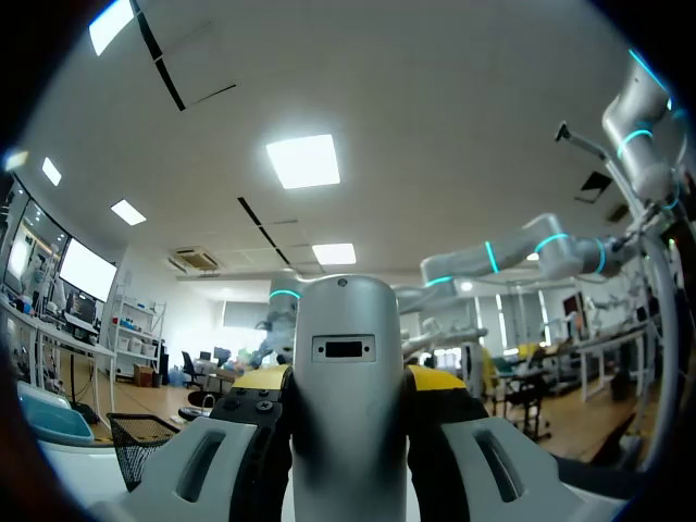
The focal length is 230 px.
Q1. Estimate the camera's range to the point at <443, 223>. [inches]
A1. It's 111in away.

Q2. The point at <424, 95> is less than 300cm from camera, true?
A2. Yep

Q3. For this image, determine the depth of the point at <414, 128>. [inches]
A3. Approximately 64in.

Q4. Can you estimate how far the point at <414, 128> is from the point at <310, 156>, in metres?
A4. The distance is about 0.93m.

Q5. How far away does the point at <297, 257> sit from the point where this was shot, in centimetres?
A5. It's 367cm away.

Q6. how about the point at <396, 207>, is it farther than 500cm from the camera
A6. Nope

